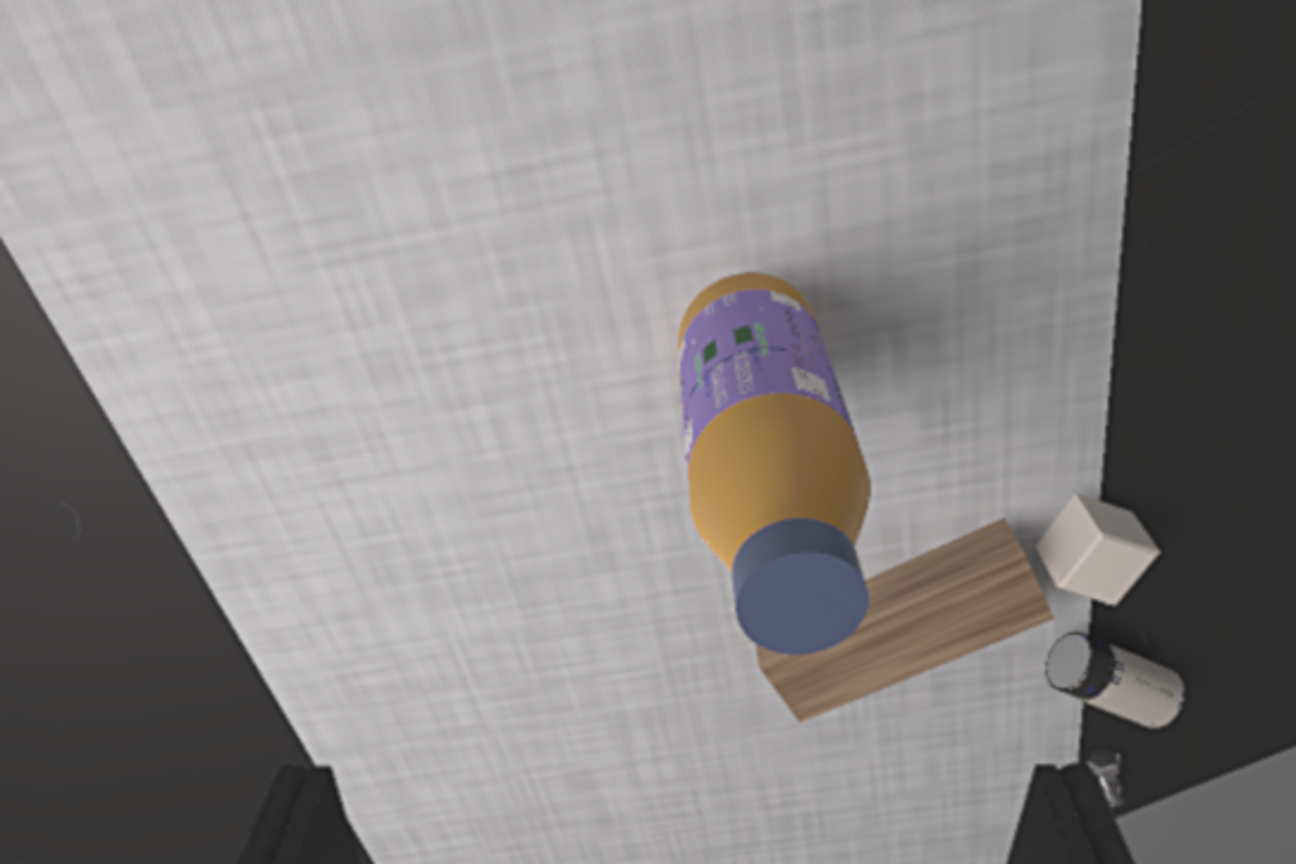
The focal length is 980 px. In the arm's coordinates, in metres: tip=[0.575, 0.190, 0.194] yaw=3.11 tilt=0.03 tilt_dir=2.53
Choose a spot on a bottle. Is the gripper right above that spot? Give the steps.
Bottle: pixel (774, 464)
Where the gripper would land: (653, 143)
Offset right in the picture ~ 0.026 m
Offset up in the picture ~ -0.046 m
Picture right, in the arm's axes = (cos(yaw), sin(yaw)) = (cos(3.11), sin(3.11)) = (-1.000, 0.032)
Picture up, in the arm's axes = (-sin(yaw), cos(yaw)) = (-0.032, -1.000)
Move = offset right * picture right + offset up * picture up = 0.026 * (-1.000, 0.032) + (-0.046) * (-0.032, -1.000) = (-0.025, 0.047) m
Goal = tip + move = (0.575, 0.190) + (-0.025, 0.047) = (0.550, 0.237) m
Distance to move = sqrt((-0.025)**2 + 0.047**2) = 0.053 m
Lined up (within 0.02 m)? 0.053 >= 0.02, so no
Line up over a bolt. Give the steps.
Bolt: pixel (1108, 774)
Where the gripper would land: (653, 143)
Offset right in the picture ~ 0.204 m
Offset up in the picture ~ -0.279 m
Picture right, in the arm's axes = (cos(yaw), sin(yaw)) = (cos(3.11), sin(3.11)) = (-1.000, 0.032)
Picture up, in the arm's axes = (-sin(yaw), cos(yaw)) = (-0.032, -1.000)
Move = offset right * picture right + offset up * picture up = 0.204 * (-1.000, 0.032) + (-0.279) * (-0.032, -1.000) = (-0.195, 0.286) m
Goal = tip + move = (0.575, 0.190) + (-0.195, 0.286) = (0.380, 0.476) m
Distance to move = sqrt((-0.195)**2 + 0.286**2) = 0.346 m
Lined up before the move (within 0.02 m)? 0.346 >= 0.02, so no
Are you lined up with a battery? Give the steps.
Battery: pixel (1113, 679)
Where the gripper would land: (653, 143)
Offset right in the picture ~ 0.183 m
Offset up in the picture ~ -0.205 m
Picture right, in the arm's axes = (cos(yaw), sin(yaw)) = (cos(3.11), sin(3.11)) = (-1.000, 0.032)
Picture up, in the arm's axes = (-sin(yaw), cos(yaw)) = (-0.032, -1.000)
Move = offset right * picture right + offset up * picture up = 0.183 * (-1.000, 0.032) + (-0.205) * (-0.032, -1.000) = (-0.176, 0.211) m
Goal = tip + move = (0.575, 0.190) + (-0.176, 0.211) = (0.399, 0.401) m
Distance to move = sqrt((-0.176)**2 + 0.211**2) = 0.275 m
Lined up (within 0.02 m)? 0.275 >= 0.02, so no
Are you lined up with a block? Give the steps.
Block: pixel (917, 621)
Where the gripper would land: (653, 143)
Offset right in the picture ~ 0.099 m
Offset up in the picture ~ -0.173 m
Picture right, in the arm's axes = (cos(yaw), sin(yaw)) = (cos(3.11), sin(3.11)) = (-1.000, 0.032)
Picture up, in the arm's axes = (-sin(yaw), cos(yaw)) = (-0.032, -1.000)
Move = offset right * picture right + offset up * picture up = 0.099 * (-1.000, 0.032) + (-0.173) * (-0.032, -1.000) = (-0.093, 0.176) m
Goal = tip + move = (0.575, 0.190) + (-0.093, 0.176) = (0.482, 0.366) m
Distance to move = sqrt((-0.093)**2 + 0.176**2) = 0.199 m
Lined up (within 0.02 m)? 0.199 >= 0.02, so no
